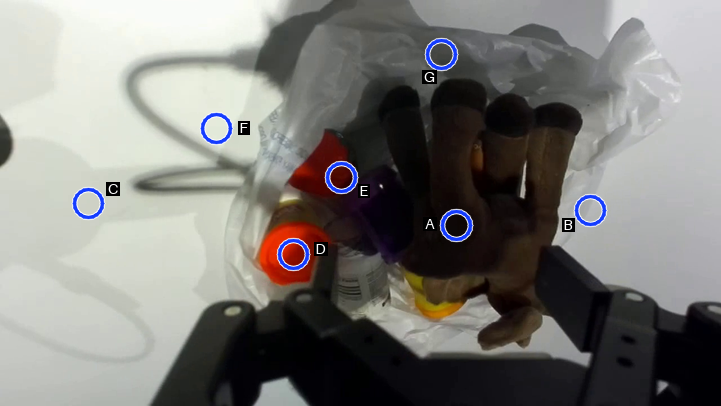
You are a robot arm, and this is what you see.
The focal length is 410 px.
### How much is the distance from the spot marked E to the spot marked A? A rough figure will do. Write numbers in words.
Eighty-nine millimetres

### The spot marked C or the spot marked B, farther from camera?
The spot marked B

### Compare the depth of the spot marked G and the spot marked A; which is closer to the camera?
The spot marked A

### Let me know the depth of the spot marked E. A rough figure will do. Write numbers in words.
Two hundred seventy-eight millimetres

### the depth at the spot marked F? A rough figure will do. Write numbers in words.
Two hundred ninety-one millimetres

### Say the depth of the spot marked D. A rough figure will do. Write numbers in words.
Two hundred eighty-three millimetres

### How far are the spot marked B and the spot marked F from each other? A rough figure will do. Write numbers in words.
Three hundred fifty-one millimetres

